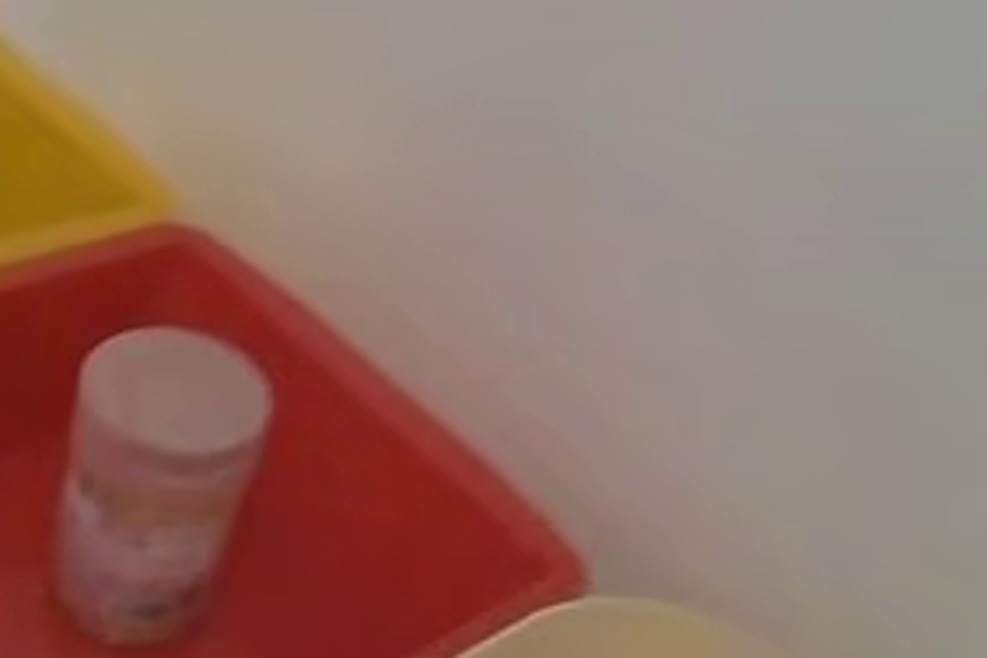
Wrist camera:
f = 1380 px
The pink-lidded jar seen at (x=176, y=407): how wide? 4.5cm.
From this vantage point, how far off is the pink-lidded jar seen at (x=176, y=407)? 35.0cm.
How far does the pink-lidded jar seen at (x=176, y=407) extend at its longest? 8.8cm.
